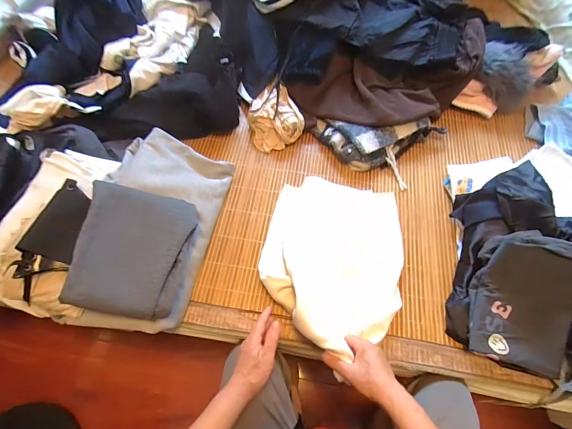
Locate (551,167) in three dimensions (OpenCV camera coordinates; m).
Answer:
(0.649, -0.115, 0.746)

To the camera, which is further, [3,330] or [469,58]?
[3,330]

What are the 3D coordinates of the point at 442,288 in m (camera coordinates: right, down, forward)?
(0.331, 0.156, 0.643)

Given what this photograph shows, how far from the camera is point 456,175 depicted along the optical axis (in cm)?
72.2

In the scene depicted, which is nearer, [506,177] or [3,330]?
[506,177]

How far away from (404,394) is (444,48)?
82.3 cm

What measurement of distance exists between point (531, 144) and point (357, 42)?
1.762 ft

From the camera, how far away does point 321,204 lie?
713 millimetres

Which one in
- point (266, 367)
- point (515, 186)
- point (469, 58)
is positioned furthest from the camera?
point (469, 58)

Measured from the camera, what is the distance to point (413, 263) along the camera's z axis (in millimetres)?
676

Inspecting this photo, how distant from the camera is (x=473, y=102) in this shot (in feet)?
2.759

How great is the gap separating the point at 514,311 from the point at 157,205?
0.691 meters

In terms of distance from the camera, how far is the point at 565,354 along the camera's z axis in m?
0.566

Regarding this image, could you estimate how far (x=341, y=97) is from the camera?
0.830 metres

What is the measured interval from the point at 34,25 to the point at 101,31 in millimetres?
235

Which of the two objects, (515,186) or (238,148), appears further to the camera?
(238,148)

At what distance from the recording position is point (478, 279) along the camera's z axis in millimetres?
612

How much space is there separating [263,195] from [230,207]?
0.275ft

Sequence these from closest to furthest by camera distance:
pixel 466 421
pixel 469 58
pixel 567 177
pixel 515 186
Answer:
1. pixel 466 421
2. pixel 515 186
3. pixel 567 177
4. pixel 469 58

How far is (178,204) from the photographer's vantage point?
571 millimetres

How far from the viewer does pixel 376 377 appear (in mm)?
447

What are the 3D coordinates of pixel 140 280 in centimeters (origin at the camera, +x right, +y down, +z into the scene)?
(-24.7, 11.3, 51.7)

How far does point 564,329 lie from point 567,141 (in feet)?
1.631
